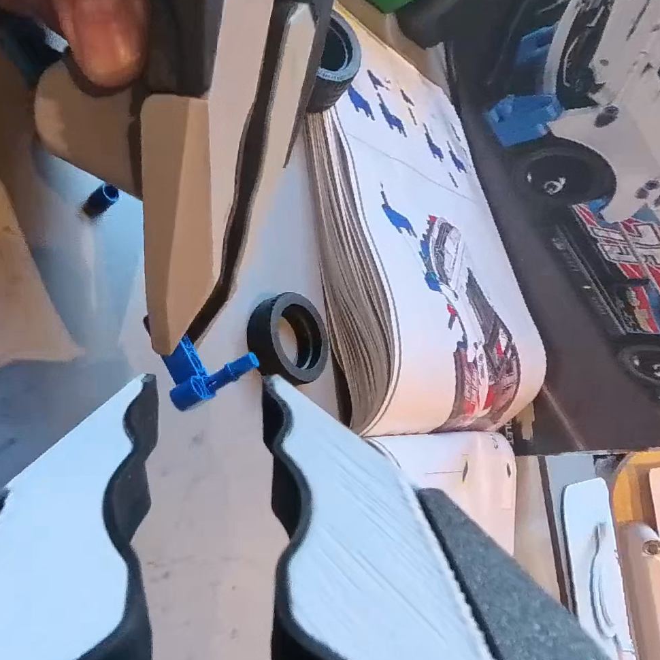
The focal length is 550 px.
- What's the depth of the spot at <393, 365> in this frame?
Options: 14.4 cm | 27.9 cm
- 27.9 cm
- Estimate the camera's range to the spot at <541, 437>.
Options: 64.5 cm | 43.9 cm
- 43.9 cm
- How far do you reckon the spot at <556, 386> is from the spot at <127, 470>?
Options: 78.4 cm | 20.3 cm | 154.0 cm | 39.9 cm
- 39.9 cm
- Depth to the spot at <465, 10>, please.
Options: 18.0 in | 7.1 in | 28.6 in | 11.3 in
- 18.0 in
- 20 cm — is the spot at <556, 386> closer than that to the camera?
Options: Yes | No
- No
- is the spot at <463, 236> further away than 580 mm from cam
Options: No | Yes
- No
